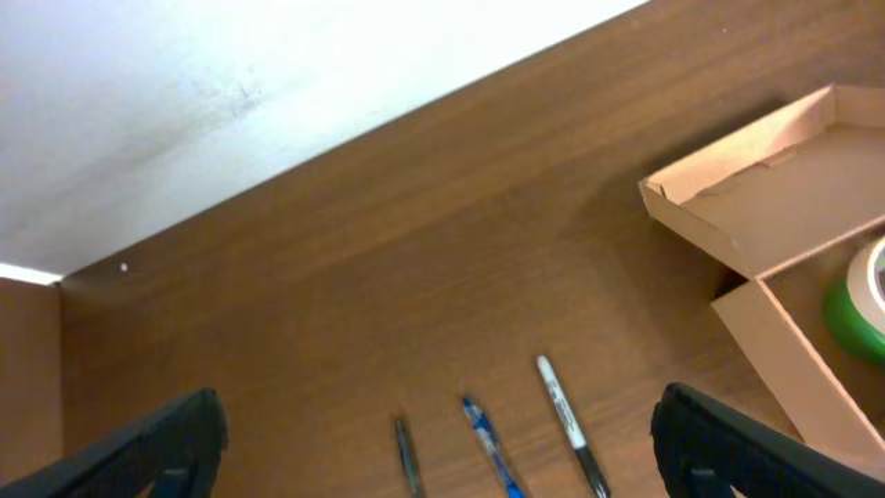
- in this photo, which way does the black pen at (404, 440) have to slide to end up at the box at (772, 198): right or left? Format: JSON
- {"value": "right"}
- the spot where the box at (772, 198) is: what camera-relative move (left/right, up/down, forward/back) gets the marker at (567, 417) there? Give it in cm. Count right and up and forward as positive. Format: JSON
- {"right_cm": 16.4, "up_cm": 19.8, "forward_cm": -3.8}
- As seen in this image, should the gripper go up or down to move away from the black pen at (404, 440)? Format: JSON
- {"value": "up"}
